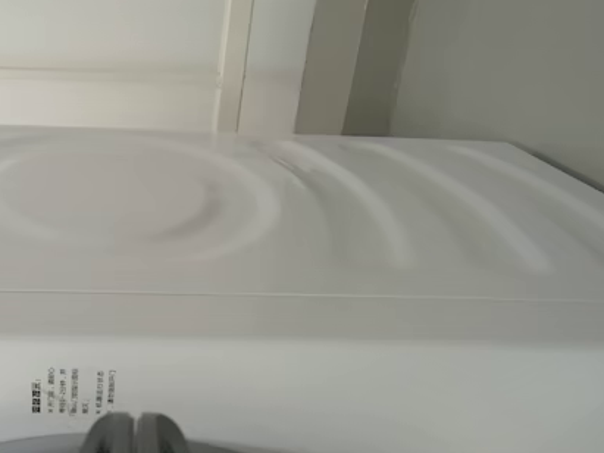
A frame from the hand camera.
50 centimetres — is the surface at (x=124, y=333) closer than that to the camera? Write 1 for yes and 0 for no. 1
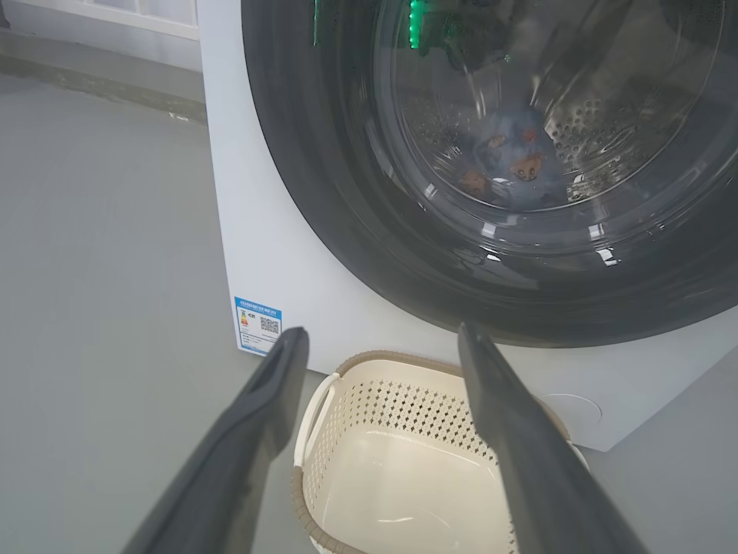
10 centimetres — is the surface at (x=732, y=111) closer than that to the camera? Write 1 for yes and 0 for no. 0
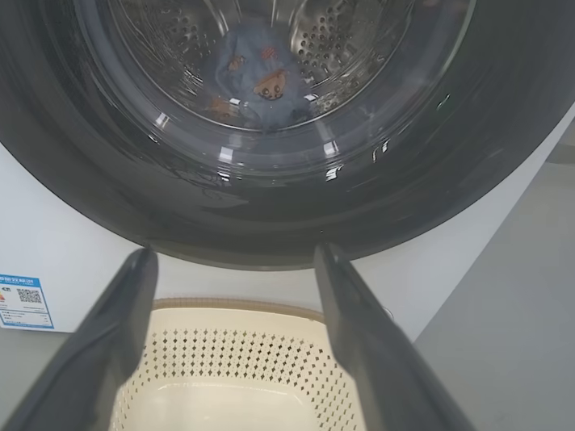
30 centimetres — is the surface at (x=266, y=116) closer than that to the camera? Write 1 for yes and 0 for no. 0
